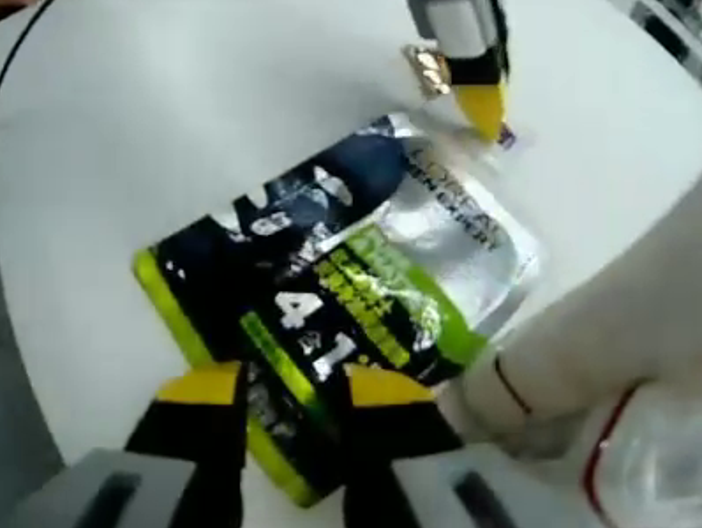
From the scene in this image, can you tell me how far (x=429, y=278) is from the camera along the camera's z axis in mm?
153

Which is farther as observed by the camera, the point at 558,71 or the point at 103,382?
the point at 558,71

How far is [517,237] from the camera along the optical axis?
175mm

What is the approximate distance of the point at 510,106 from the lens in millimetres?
228

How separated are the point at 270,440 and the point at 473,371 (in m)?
0.07

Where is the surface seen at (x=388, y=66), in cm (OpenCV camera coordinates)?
(2.9, -12.9, 22.1)

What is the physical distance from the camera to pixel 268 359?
0.417 ft

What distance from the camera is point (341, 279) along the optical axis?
145 millimetres

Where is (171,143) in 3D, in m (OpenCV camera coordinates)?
(-0.088, -0.058, 0.162)

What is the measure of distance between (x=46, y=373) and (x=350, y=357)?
119 mm

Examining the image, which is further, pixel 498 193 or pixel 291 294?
pixel 498 193

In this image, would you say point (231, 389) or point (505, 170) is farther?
point (505, 170)

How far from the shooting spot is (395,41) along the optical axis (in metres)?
0.24

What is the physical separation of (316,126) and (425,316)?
111 mm

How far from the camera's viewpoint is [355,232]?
0.16 meters

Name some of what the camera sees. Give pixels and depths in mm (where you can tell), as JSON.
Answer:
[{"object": "white tube", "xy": [667, 313]}, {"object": "gold sachet", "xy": [424, 66], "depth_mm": 222}]

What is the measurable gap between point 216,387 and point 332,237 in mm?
80

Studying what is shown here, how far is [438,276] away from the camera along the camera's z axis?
155 millimetres
